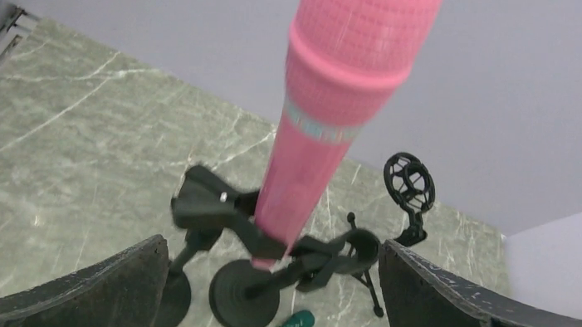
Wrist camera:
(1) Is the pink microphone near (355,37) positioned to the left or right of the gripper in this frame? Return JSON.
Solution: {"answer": "right"}
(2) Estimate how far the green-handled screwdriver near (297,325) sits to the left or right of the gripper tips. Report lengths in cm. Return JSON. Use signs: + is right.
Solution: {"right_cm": 1.9}
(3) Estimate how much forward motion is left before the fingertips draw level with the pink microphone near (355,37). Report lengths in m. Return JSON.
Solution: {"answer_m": 0.024}
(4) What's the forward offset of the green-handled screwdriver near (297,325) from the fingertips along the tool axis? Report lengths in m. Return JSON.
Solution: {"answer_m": 0.113}
